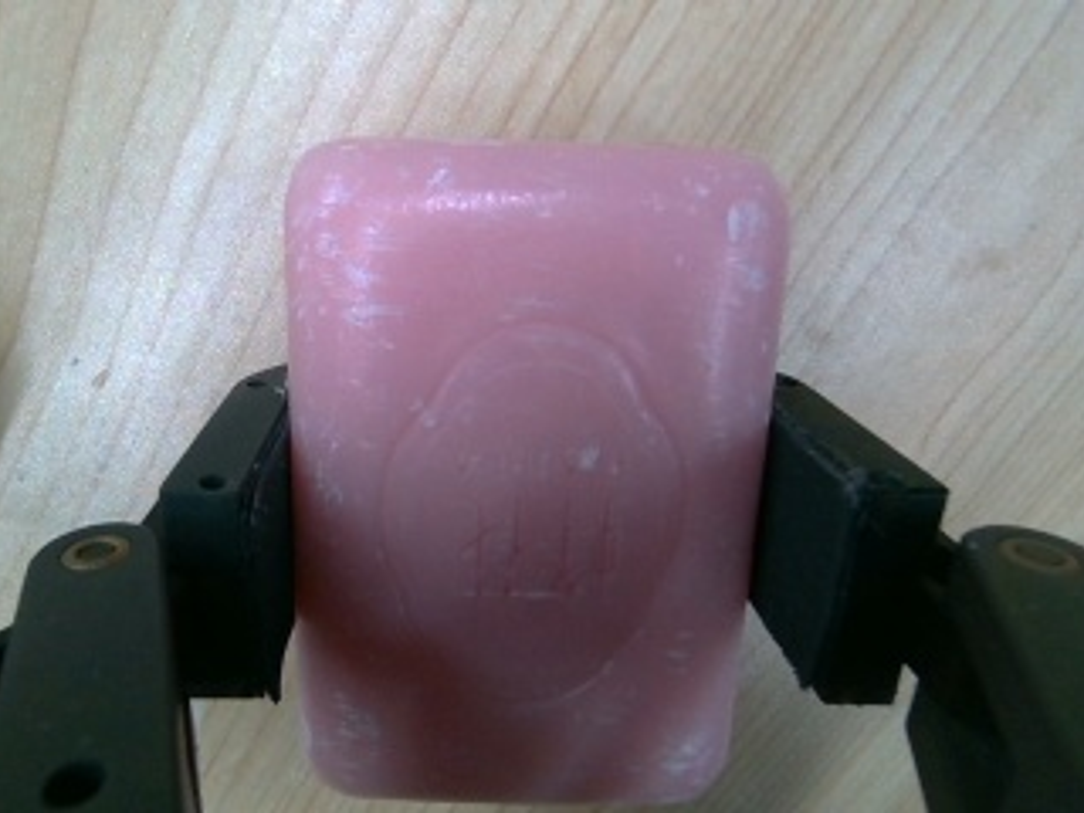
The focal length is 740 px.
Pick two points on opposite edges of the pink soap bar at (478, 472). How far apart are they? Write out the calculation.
Physical size ≈ 4.8 cm
Edges: (296, 472), (760, 472)
Size in the image = 760 − 296 = 464 px
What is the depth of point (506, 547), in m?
0.07
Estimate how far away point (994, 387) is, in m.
0.10
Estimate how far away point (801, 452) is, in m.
0.07
